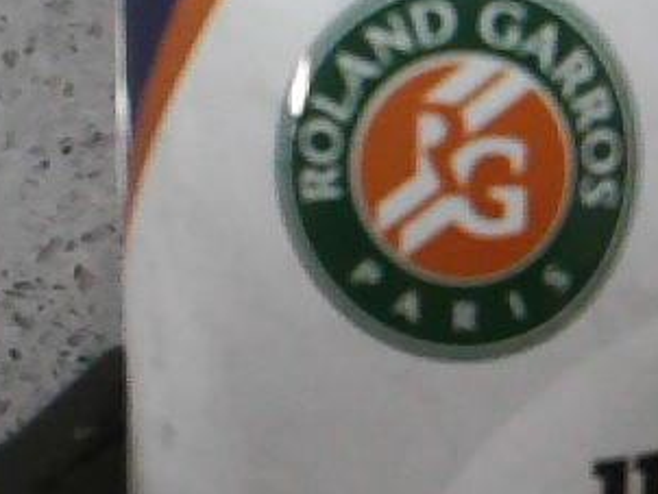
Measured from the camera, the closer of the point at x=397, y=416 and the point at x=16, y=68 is the point at x=397, y=416.
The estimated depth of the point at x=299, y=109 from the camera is 0.09 meters.
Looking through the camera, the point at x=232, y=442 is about 0.10 meters away.
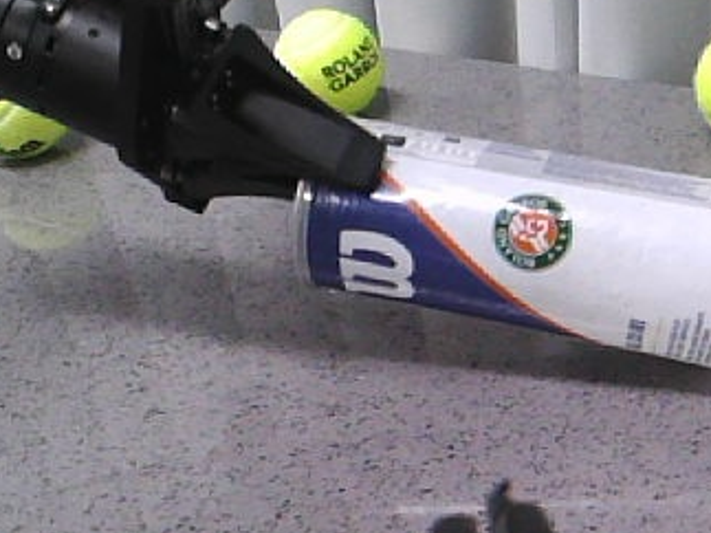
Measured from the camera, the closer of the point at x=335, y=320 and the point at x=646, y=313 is the point at x=646, y=313.
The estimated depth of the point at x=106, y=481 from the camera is 0.43 meters.
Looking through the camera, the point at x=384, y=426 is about 0.43 meters away.
